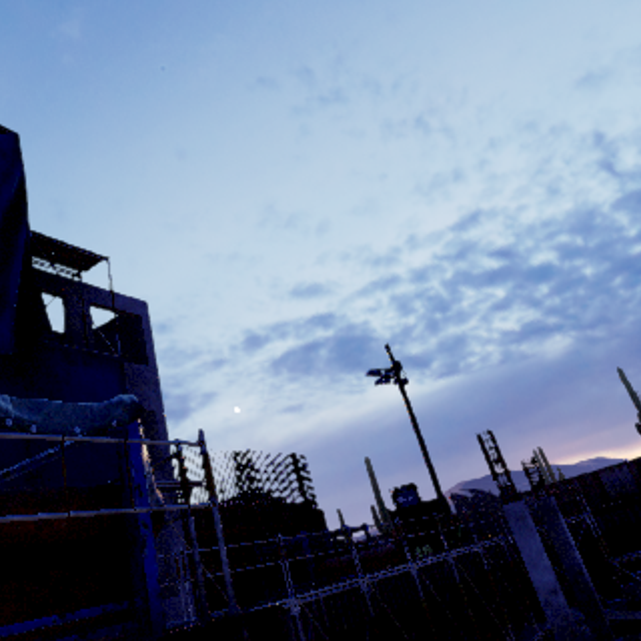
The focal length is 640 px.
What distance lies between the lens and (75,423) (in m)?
5.22

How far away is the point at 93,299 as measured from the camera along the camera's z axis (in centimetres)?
2444

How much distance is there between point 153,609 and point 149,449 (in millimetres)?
21340

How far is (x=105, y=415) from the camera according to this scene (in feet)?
18.1

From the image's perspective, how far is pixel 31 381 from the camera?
1826cm

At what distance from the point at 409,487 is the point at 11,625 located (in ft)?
147

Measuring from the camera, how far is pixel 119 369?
21.8 m

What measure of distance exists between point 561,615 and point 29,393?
16788 millimetres

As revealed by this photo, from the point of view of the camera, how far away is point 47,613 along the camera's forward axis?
15.9 ft

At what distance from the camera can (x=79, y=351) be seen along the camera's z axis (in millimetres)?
20368

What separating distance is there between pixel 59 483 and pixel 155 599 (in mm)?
14157

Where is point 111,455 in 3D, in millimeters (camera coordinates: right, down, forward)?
(-6473, 3951, 20140)

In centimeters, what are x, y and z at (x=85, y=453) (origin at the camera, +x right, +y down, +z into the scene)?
(-698, 375, 1925)

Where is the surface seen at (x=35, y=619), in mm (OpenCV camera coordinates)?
(-1879, 1888, 4446)

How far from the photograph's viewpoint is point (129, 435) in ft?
18.8

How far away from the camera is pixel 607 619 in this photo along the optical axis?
26.2 metres
